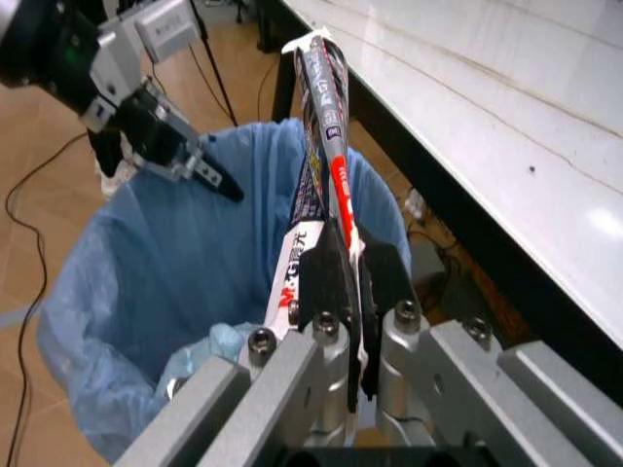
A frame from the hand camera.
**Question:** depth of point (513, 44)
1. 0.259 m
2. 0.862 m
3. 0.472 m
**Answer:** 3. 0.472 m

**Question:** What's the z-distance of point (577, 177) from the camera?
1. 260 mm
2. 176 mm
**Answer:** 1. 260 mm

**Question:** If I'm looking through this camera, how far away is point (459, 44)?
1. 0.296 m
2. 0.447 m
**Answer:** 2. 0.447 m

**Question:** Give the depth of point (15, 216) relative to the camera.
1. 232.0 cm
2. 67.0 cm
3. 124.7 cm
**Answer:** 3. 124.7 cm

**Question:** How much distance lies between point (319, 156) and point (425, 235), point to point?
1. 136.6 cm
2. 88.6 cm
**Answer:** 1. 136.6 cm

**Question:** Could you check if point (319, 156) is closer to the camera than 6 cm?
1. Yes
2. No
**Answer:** 2. No

